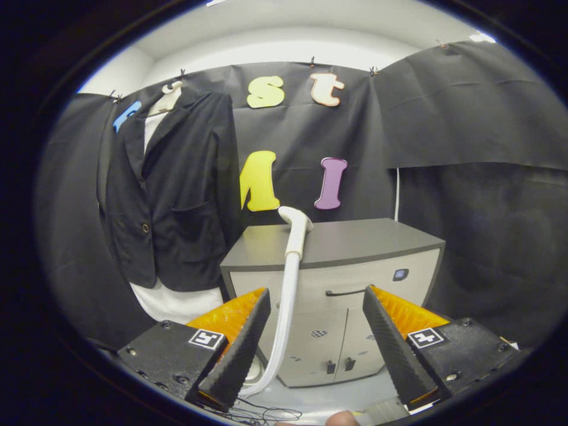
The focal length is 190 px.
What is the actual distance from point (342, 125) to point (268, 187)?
20.92 inches

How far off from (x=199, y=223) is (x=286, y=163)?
0.60 metres

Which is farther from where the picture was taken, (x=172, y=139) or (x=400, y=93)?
(x=400, y=93)

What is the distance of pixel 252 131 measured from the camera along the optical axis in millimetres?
860

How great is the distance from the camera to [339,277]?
0.35 meters

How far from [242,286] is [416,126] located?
92.1cm

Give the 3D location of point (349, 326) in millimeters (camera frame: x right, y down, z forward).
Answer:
(154, 342, 392)

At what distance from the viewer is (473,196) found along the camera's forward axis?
42.5 cm

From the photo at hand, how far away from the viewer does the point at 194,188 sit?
1.395 feet

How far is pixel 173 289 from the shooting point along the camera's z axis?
1.339 feet

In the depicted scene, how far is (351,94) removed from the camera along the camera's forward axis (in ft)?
2.69

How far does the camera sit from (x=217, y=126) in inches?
17.03

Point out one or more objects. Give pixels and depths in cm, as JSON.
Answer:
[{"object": "grey-topped cabinet", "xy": [343, 242], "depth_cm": 43.1}, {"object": "white garment steamer", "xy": [293, 236], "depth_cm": 39.3}, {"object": "black jacket", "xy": [171, 189], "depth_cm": 41.2}]

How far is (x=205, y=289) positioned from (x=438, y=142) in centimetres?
96.1

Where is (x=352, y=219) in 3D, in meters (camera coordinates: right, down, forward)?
(0.358, 0.038, 0.962)

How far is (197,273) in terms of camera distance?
415 mm

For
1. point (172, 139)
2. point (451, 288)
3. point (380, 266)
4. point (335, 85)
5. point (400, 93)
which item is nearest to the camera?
point (380, 266)

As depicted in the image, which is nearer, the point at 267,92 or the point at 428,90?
the point at 428,90
